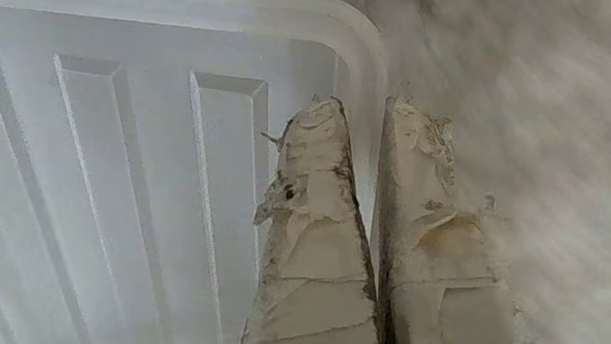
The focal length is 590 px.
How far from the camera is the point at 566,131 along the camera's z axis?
31.2 centimetres

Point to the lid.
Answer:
(0, 187)

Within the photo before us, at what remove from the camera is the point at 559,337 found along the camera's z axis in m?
0.386

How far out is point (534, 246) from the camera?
1.148 ft

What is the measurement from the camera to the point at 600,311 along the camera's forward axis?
1.227ft

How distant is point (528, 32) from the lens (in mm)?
286

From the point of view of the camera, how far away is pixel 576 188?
32.9 centimetres

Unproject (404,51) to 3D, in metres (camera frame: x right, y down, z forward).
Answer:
(0.050, -0.061, 0.294)

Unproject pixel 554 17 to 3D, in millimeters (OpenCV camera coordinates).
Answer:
(122, -76, 282)

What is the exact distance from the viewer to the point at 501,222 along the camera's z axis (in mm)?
343

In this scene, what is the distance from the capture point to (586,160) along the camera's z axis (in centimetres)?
32.0
